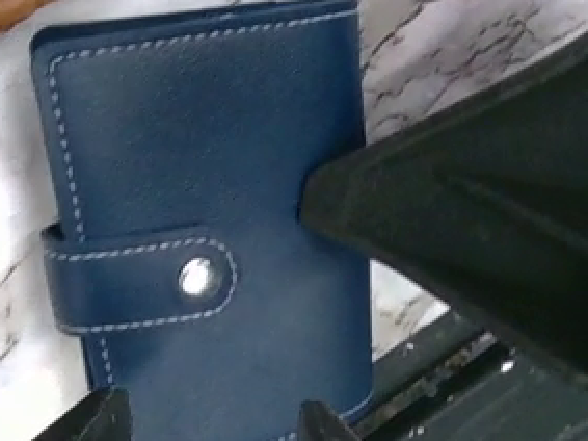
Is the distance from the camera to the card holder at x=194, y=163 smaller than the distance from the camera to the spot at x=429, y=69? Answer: Yes
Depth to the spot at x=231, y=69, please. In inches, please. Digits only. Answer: 6.9
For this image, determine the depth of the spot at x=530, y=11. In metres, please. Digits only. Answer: 0.227
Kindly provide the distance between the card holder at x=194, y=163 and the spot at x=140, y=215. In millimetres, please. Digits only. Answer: 16
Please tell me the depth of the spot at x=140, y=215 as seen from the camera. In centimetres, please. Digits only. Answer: 17.1
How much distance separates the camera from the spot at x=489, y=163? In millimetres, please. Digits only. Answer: 164
